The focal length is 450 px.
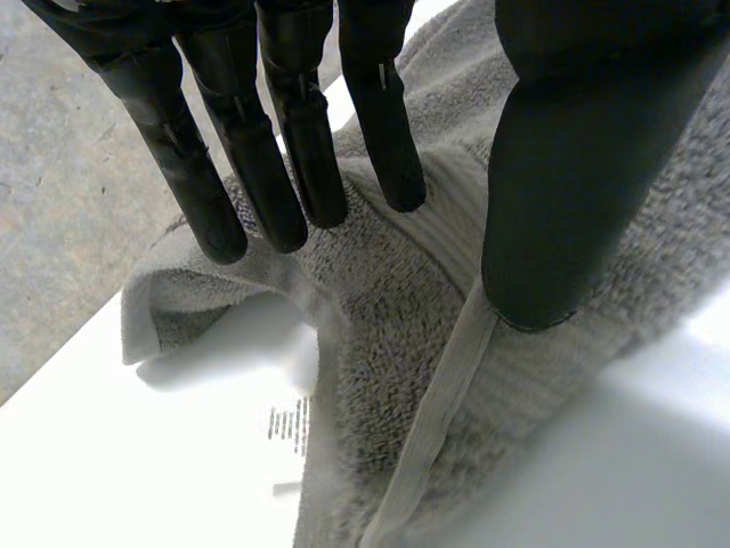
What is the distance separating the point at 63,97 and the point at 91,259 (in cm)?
19.4

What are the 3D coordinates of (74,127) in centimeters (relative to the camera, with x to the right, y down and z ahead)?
(-34.9, -18.0, 53.1)

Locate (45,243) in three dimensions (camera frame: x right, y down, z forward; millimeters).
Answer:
(-390, -41, 540)

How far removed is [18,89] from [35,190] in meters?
0.11

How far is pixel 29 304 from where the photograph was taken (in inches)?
21.40

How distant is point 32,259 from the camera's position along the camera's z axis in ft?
1.76

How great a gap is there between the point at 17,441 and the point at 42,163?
0.31 meters

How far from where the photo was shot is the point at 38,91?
507 mm

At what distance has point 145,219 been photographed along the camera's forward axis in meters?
0.59

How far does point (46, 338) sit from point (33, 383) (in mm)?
61

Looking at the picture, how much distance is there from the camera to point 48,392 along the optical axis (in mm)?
467

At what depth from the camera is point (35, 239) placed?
534 millimetres

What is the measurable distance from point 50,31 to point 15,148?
0.456ft

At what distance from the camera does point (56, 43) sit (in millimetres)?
508

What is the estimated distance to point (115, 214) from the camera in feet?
1.87

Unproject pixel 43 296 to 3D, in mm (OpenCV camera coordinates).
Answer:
(-399, 23, 550)

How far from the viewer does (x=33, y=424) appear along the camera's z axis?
0.43 metres

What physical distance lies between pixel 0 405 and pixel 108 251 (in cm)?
22.5
